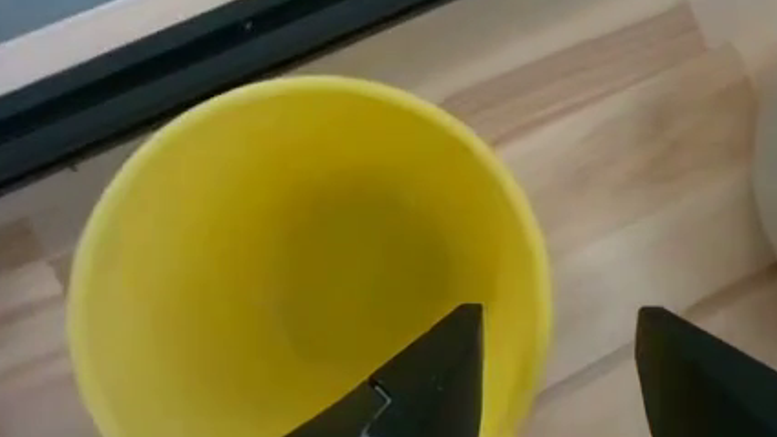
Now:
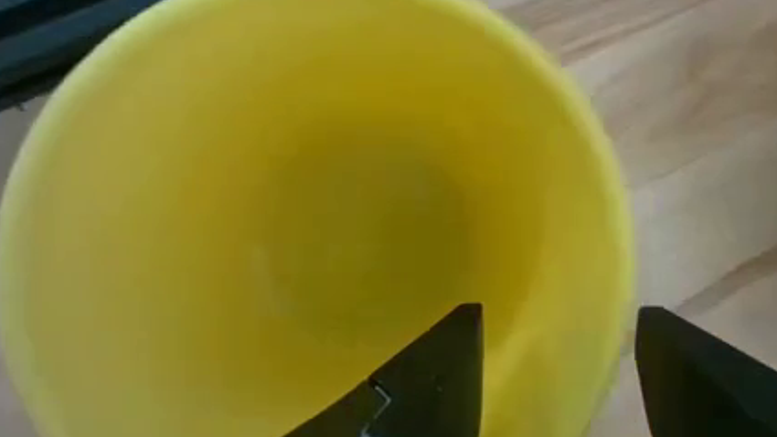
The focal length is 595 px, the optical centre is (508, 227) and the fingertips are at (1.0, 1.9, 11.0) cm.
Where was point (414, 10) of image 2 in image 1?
[383, 107]
